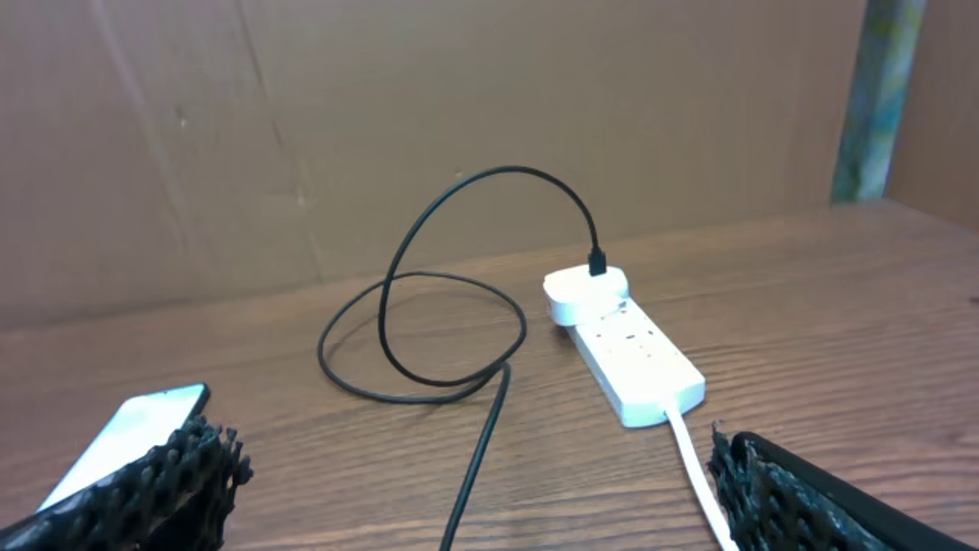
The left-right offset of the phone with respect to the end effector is 28.3 centimetres left.
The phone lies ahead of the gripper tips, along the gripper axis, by 25.3 centimetres.
